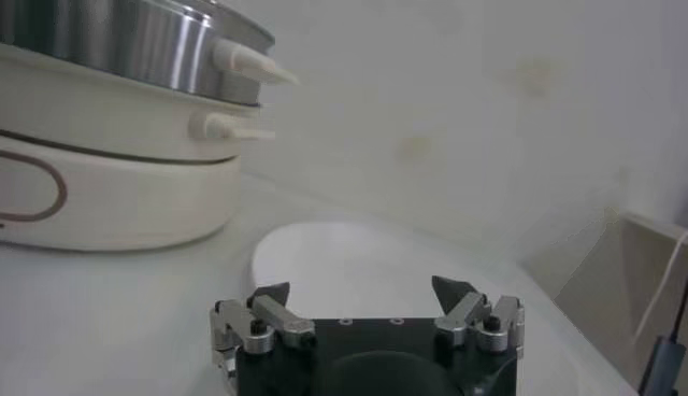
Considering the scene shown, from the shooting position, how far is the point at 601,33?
584mm

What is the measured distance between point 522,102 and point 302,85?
1.283 ft

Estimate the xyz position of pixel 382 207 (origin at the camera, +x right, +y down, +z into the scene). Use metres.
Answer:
(0.067, 0.005, 0.675)

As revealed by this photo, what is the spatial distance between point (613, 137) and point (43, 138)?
0.78 metres

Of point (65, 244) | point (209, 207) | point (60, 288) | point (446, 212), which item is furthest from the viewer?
point (446, 212)

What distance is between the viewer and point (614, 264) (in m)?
0.66

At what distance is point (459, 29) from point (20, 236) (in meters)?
0.64

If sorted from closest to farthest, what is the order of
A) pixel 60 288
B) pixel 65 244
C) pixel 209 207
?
pixel 60 288
pixel 65 244
pixel 209 207

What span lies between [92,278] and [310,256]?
0.656 feet

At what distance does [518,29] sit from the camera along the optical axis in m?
0.59

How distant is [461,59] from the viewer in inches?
23.98

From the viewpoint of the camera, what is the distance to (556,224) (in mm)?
654

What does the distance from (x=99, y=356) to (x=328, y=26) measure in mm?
587

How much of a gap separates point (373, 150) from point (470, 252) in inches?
10.13

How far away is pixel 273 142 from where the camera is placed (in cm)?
66.6

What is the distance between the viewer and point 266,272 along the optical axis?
31.0 centimetres

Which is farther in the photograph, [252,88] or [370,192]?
[370,192]

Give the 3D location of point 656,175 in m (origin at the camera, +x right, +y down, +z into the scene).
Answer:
(0.549, -0.051, 0.621)

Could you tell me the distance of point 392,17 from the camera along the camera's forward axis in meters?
0.61

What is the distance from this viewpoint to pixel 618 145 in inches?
24.29

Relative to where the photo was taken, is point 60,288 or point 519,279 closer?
point 60,288

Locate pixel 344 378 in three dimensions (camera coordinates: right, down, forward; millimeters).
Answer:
(-1, 62, 127)
